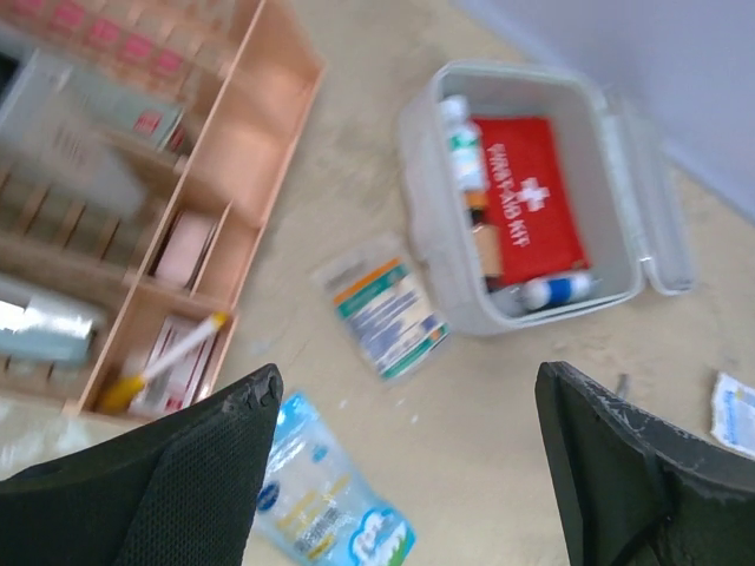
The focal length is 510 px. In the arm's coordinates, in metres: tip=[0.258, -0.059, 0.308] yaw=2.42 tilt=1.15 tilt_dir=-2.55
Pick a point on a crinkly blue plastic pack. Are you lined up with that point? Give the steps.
Crinkly blue plastic pack: pixel (328, 521)
Where the gripper would land if it went straight down: (242, 399)
Offset right in the picture ≈ 0.071 m
Offset up in the picture ≈ -0.093 m
Picture right, in the arm's axes = (cos(yaw), sin(yaw)) = (cos(2.42), sin(2.42)) = (-0.751, 0.661)
Picture up, in the arm's axes = (-sin(yaw), cos(yaw)) = (-0.661, -0.751)
Move = offset right · picture right + offset up · picture up = 0.071 · (-0.751, 0.661) + (-0.093) · (-0.661, -0.751) = (0.008, 0.117) m
New position = tip + move = (0.258, -0.059) + (0.008, 0.117) = (0.266, 0.058) m
Distance to move = √(0.008² + 0.117²) = 0.117 m
Lined up (within 0.02 m)? 0.117 ≥ 0.02, so no
